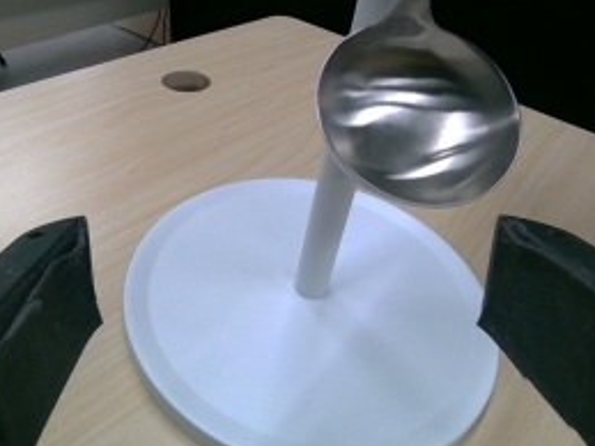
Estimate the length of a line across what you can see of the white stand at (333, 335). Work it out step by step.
True size ≈ 19.8 cm
Edges: (125, 305), (496, 360)
Apparent size = √((496 - 125)² + (360 - 305)²) = 375 px
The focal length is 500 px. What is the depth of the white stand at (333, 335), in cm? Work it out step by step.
Depth = focal length · true size / apparent size = 500 · 19.8 / 375 = 26.4 cm
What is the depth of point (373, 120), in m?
0.16
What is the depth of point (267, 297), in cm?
28.2
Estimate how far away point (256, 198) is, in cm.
34.8
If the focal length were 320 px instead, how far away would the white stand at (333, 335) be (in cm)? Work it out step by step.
Depth = focal length · true size / apparent size = 320 · 19.8 / 375 = 16.9 cm
